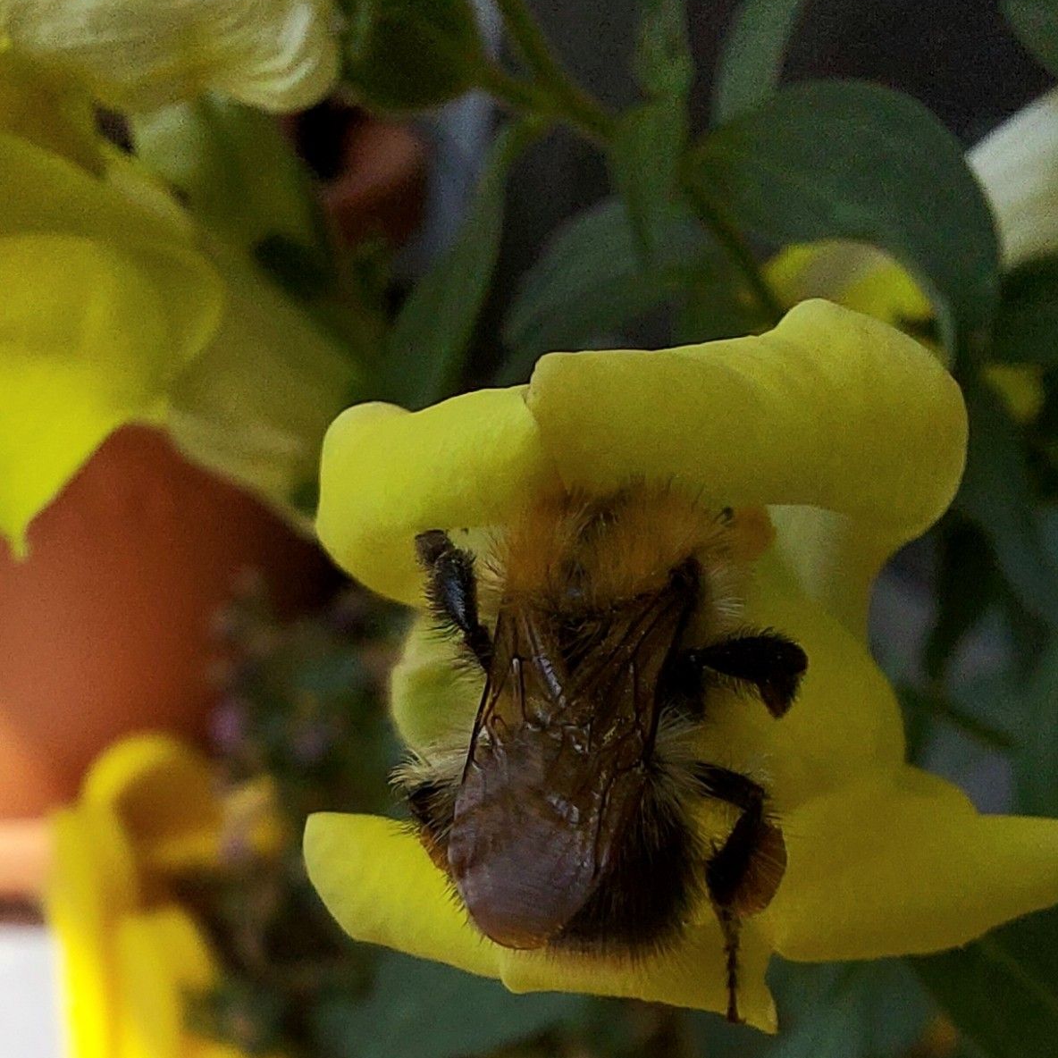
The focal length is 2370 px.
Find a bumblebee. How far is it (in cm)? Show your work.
Location: (602, 728)
Edges: (597, 953), (608, 498)
Size in the image = sqrt((608 - 597)**2 + (953 - 498)**2) = 455 px
Actual size ~ 1.5 cm
Distance from the camera = focal length * actual size / size in the image = 2370 * 1.5 / 455 = 7.8 cm
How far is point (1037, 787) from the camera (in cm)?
10.3
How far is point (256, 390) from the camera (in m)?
0.094
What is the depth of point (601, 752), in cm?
7.5
